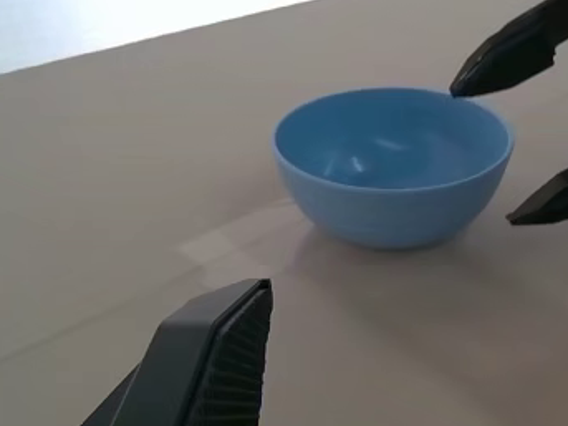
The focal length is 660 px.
distance from the surface at x=199, y=259 to the blue bowl seen at x=394, y=164? Answer: approximately 131 millimetres
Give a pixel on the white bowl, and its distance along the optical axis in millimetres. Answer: I can't see the white bowl here.
